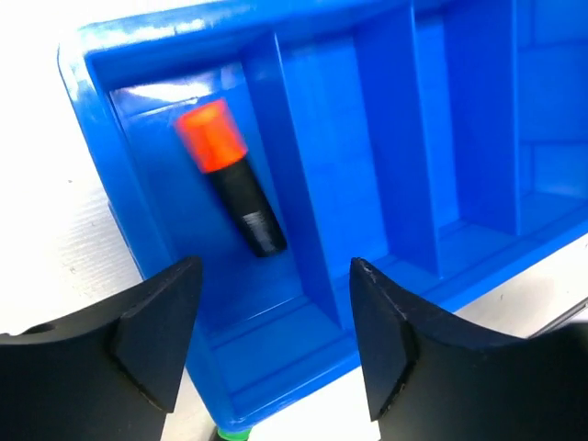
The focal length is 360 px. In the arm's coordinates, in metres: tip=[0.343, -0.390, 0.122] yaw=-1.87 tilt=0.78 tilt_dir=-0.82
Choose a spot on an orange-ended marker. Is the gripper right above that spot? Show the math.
Orange-ended marker: at (207, 129)
Spot straight below the gripper: (212, 217)
Gap right in the image ~ -0.006 m
Gap up in the image ~ 0.056 m
Image right, in the arm's axes = (cos(yaw), sin(yaw)) = (cos(-1.87), sin(-1.87)) = (-0.295, -0.956)
Image up, in the arm's axes = (-sin(yaw), cos(yaw)) = (0.956, -0.295)
Move = gap right * image right + gap up * image up = -0.006 * (-0.295, -0.956) + 0.056 * (0.956, -0.295) = (0.055, -0.011) m
Goal = tip + move = (0.343, -0.390) + (0.055, -0.011) = (0.398, -0.401) m
Distance to move = sqrt(0.055**2 + (-0.011)**2) = 0.056 m
Lined up (within 0.02 m)? 0.056 >= 0.02, so no
